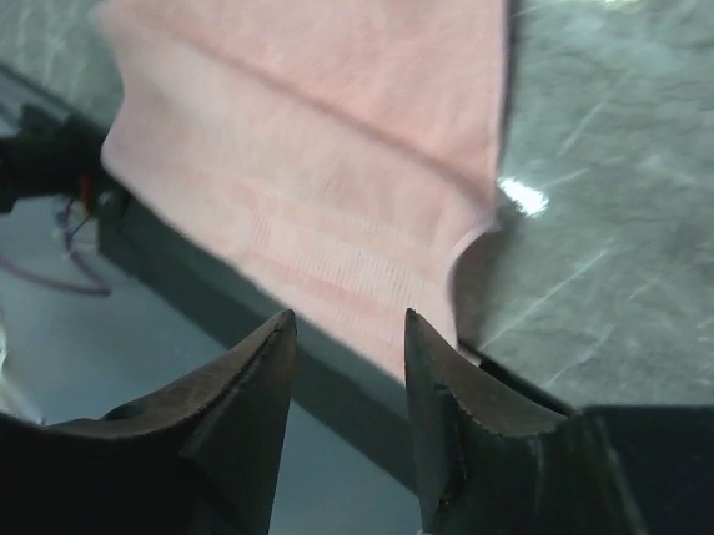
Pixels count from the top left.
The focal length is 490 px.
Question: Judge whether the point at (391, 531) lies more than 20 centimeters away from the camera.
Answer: Yes.

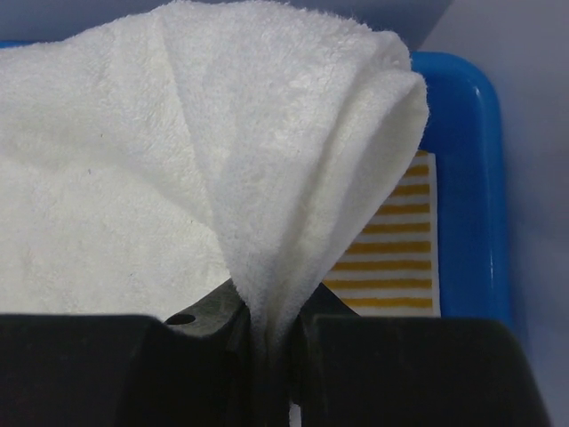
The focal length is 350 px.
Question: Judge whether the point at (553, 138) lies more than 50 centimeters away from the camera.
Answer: No.

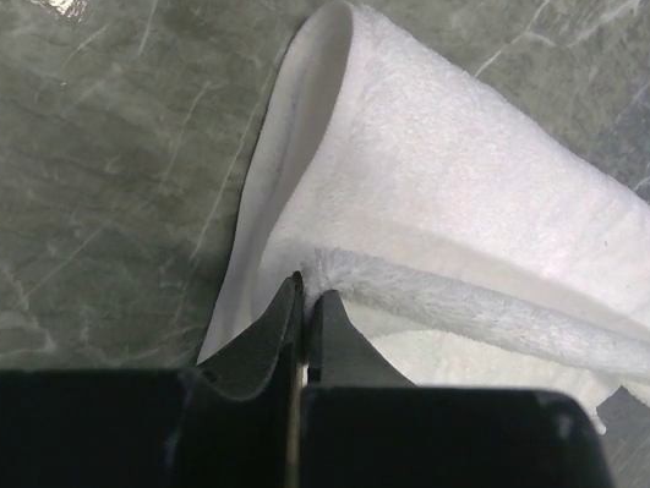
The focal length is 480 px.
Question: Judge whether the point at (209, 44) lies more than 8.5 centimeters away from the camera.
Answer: Yes.

